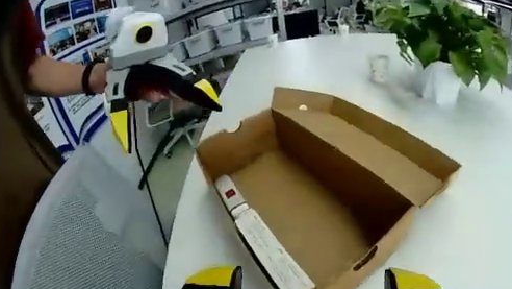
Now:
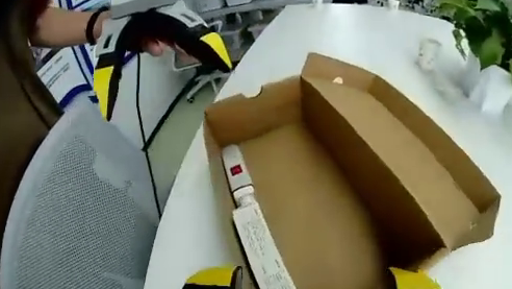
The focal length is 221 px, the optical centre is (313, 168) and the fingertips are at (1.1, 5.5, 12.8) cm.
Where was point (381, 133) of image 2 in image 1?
[346, 140]
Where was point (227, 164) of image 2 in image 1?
[222, 190]
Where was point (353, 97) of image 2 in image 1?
[318, 118]
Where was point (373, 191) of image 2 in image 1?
[349, 190]
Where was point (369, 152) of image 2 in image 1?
[342, 156]
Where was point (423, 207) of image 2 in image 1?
[391, 184]
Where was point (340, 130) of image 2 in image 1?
[314, 146]
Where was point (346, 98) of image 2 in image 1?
[312, 120]
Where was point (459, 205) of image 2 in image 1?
[425, 181]
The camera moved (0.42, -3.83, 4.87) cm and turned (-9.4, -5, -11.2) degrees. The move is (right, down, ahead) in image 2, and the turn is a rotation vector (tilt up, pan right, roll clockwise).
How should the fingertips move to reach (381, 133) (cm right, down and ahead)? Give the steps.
In image 1: (346, 140)
Lens distortion: too large to triangulate
Estimated depth ≈ 25.9 cm
Right of the camera ≈ 8.4 cm
Down from the camera ≈ -4.3 cm
From the fingertips = (right, down, depth) - fingertips = (8.4, -4.3, 25.9) - (1.1, 5.5, 12.8) = (7.3, -9.8, 13.1) cm
Between the fingers? no
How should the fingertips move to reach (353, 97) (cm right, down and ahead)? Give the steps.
In image 1: (318, 118)
Lens distortion: too large to triangulate
Estimated depth ≈ 32.4 cm
Right of the camera ≈ 6.2 cm
Down from the camera ≈ -10.8 cm
From the fingertips = (right, down, depth) - fingertips = (6.2, -10.8, 32.4) - (1.1, 5.5, 12.8) = (5.1, -16.3, 19.6) cm
Between the fingers? no
